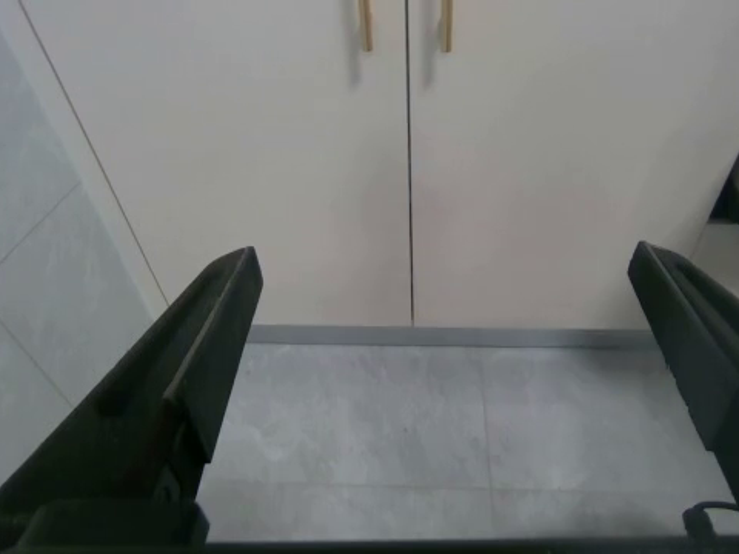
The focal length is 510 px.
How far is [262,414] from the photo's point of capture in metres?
0.907

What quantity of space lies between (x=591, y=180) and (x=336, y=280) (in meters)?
0.407

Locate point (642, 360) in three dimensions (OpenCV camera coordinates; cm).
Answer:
(52.8, 16.2, 92.0)

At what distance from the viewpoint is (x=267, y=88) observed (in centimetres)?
59.7

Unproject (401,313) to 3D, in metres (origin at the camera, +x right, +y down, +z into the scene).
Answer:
(0.056, 0.061, 0.853)

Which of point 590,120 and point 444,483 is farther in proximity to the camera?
point 444,483

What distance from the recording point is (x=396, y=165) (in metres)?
0.654

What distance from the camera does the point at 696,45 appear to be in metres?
0.515

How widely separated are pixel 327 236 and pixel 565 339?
0.521 metres

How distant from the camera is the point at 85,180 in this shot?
70.1cm

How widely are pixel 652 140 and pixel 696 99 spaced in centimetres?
6.5

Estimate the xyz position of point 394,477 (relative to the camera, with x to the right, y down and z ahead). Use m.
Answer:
(0.043, 0.327, 0.808)

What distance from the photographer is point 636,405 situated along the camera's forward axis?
0.859 m

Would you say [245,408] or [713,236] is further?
[245,408]

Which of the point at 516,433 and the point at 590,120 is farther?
the point at 516,433

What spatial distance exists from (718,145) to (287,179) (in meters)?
0.554

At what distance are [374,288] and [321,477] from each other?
32.1 centimetres

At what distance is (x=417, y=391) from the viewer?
3.014 ft

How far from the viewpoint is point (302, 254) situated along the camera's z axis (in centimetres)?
77.4

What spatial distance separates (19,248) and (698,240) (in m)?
0.883

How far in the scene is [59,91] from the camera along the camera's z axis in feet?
2.024
